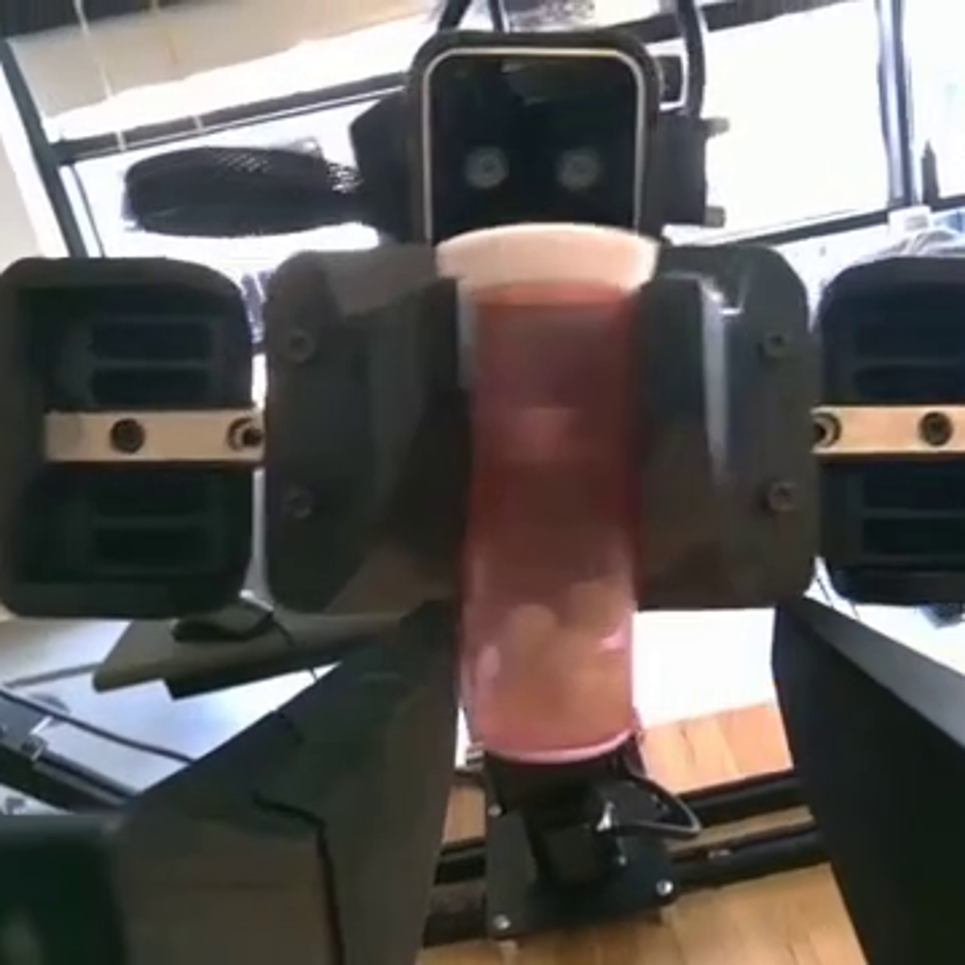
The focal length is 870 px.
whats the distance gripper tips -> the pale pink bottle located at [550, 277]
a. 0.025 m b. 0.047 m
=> b.
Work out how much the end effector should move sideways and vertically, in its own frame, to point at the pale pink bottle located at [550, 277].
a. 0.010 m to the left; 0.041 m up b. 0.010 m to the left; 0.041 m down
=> a.
